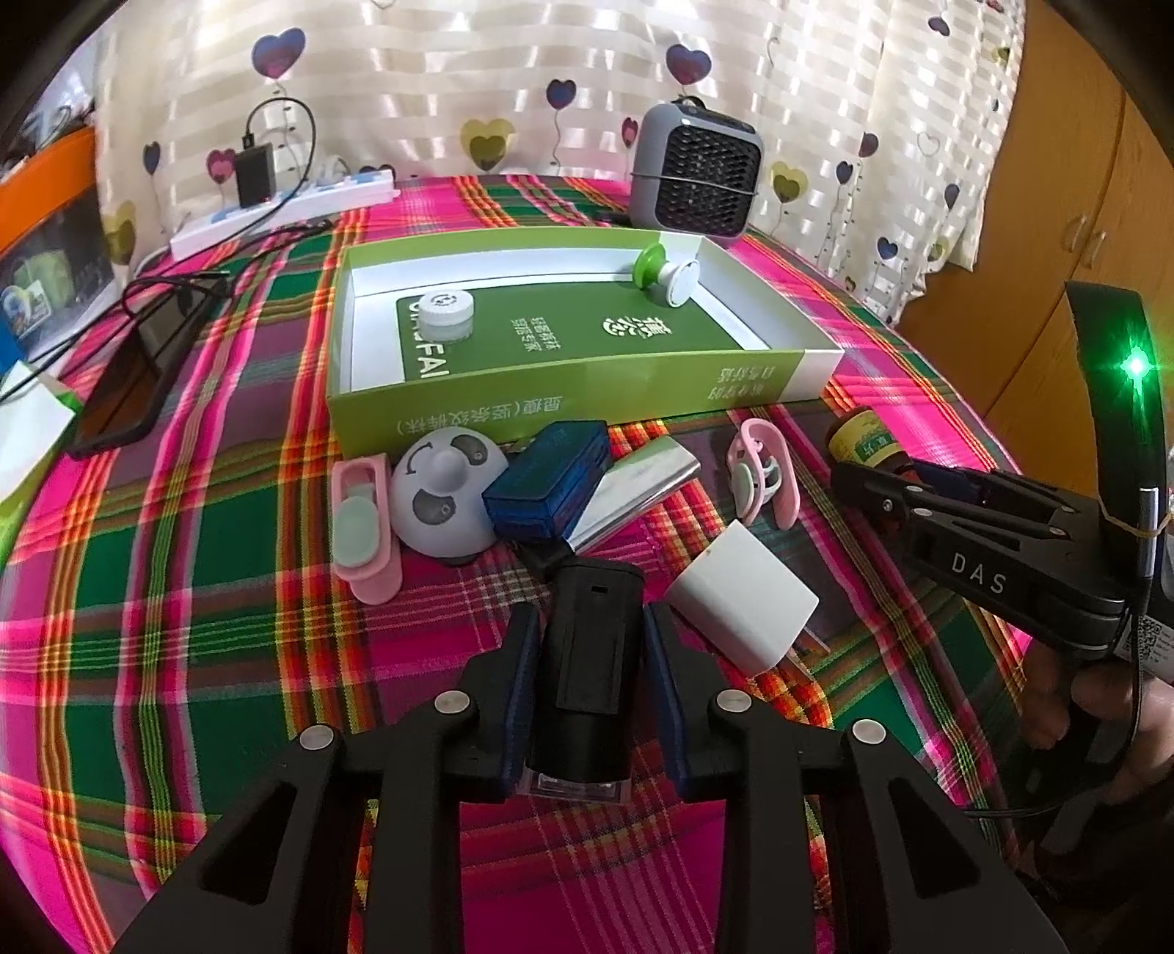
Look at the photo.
**Question:** A person facing the same way as the camera: which side of the grey heater is the white capped jar on for them, right or left?
**Answer:** left

**Question:** If this photo were printed on thin paper and held up to a light, would the grey heater look to the left or right of the grey round toy when seen from the front?
**Answer:** right

**Question:** Suppose the grey round toy were placed in the grey heater's spot. Would it appear larger in the camera image than it does now?
**Answer:** no

